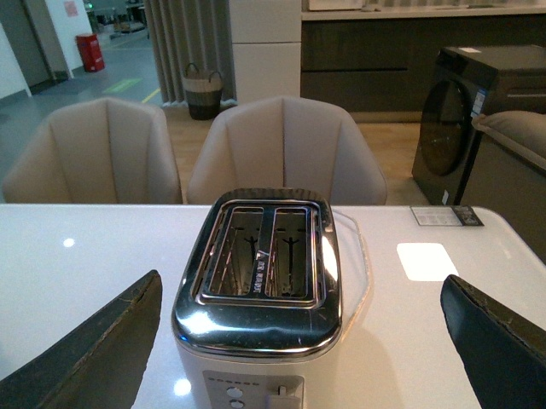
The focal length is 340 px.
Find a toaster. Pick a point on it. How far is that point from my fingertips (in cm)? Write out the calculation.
Where the fingertips would meet: pixel (299, 284), depth: about 10.0 cm
Toaster: pixel (257, 310), depth: about 29.2 cm
Ahead = object depth - fingertip depth = 29.2 - 10.0 = 19.2 cm
Right of the fingertips: about -2.2 cm
Down from the fingertips: about 6.5 cm
Total distance = sqrt(ahead^2 + right^2 + down^2) = sqrt(19.2^2 + (-2.2)^2 + 6.5^2) = 20.4 cm
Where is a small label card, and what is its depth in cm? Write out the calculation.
Position in the image: (427, 215)
Edge pixels: (415, 216), (477, 216)
Apparent size = 477 - 415 = 62 px
True size: about 13.6 cm
Distance = focal length * true size / apparent size = 340 * 13.6 / 62 = 74.6 cm
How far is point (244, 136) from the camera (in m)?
0.904
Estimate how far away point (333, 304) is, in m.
0.299
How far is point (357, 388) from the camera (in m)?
0.431
